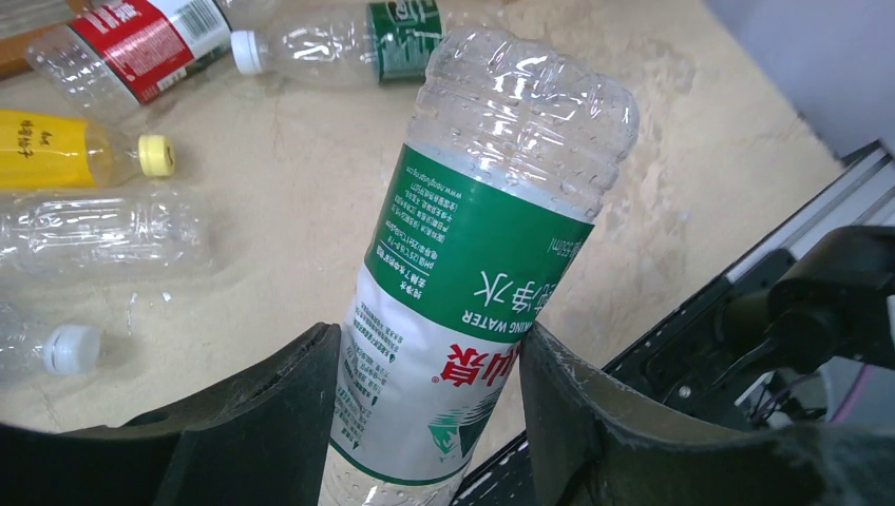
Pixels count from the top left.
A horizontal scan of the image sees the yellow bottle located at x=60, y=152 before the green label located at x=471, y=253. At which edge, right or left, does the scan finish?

right

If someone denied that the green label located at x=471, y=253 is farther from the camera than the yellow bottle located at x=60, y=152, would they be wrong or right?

right

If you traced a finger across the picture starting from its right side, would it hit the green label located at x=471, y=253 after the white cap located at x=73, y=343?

no

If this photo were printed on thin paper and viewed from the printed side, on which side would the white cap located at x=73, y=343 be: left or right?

left

